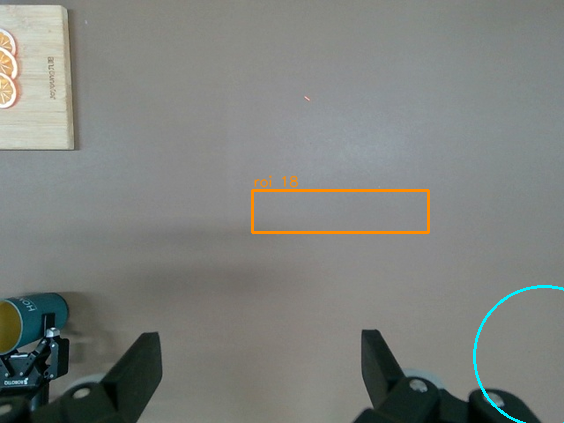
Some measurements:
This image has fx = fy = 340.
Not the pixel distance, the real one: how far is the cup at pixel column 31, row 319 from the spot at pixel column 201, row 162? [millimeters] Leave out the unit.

370

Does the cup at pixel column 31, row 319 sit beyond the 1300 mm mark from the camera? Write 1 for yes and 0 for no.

0

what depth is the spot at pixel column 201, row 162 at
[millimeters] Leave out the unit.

597

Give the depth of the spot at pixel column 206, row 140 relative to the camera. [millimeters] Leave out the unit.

593

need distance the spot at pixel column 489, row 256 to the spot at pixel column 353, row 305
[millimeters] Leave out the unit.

251

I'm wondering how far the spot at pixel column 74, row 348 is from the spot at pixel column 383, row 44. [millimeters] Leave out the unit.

784

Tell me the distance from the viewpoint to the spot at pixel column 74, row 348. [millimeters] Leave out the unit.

643

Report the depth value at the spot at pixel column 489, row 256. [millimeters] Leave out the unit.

591

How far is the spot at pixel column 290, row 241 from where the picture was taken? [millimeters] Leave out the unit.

604

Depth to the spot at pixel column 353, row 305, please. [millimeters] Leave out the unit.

611

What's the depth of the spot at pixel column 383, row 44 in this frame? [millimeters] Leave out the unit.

563

